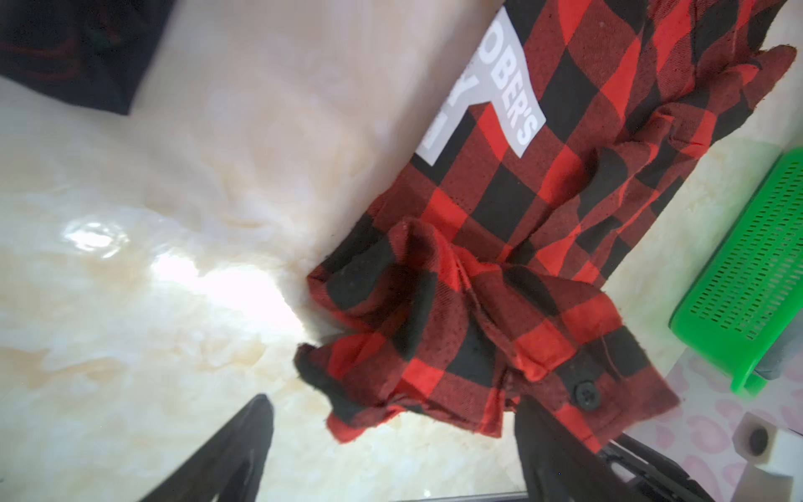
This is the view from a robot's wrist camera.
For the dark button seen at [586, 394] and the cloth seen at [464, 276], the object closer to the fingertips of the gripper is the cloth.
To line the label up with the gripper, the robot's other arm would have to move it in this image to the left.
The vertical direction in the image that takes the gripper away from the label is down.
